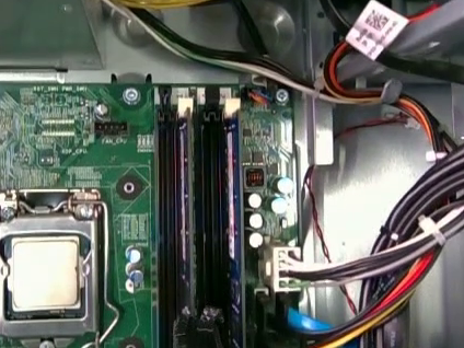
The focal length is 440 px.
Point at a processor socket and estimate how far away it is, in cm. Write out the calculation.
Pixel: (45, 270)
Endpoints: (45, 236), (45, 309)
Apparent size = 309 - 236 = 73 px
Physical size ≈ 3.2 cm
Distance = focal length × physical size / apparent size = 440 × 3.2 / 73 = 19.3 cm
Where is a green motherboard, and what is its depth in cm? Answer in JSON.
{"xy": [41, 116], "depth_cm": 20.3}
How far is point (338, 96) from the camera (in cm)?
19.2
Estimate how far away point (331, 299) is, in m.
0.214
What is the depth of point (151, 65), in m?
0.217
